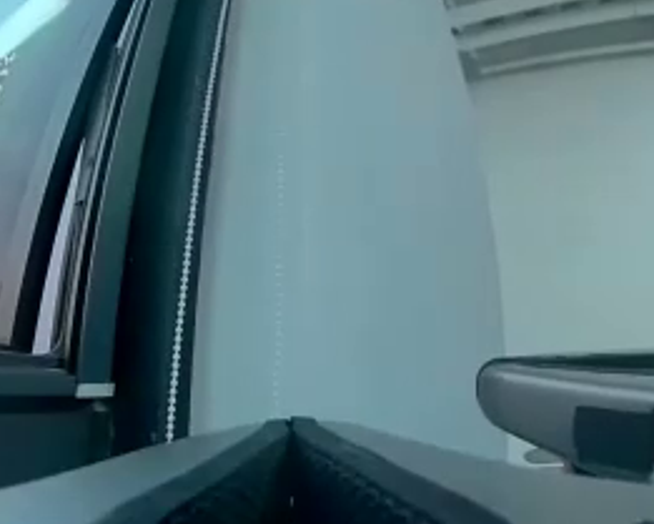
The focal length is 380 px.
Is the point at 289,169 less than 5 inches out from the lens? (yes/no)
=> no
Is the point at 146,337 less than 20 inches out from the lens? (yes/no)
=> yes
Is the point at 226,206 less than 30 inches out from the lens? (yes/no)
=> yes
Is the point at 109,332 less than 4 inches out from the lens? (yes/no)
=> no
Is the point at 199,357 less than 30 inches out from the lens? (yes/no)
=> yes
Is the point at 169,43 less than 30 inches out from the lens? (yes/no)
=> yes
